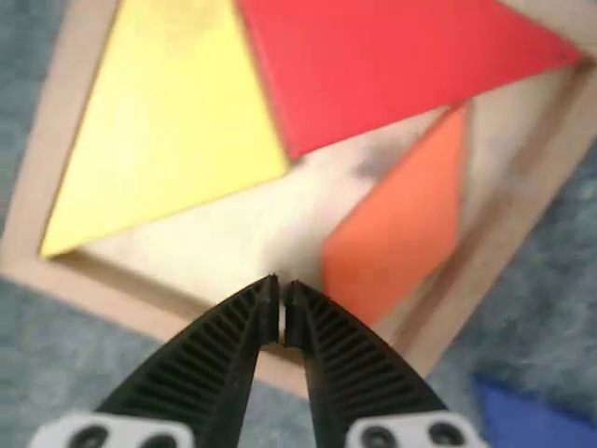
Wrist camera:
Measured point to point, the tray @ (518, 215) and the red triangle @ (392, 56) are 5.0 cm apart.
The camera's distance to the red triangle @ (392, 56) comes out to 9.5 cm.
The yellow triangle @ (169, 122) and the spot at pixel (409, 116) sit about 5.7 cm from each other.
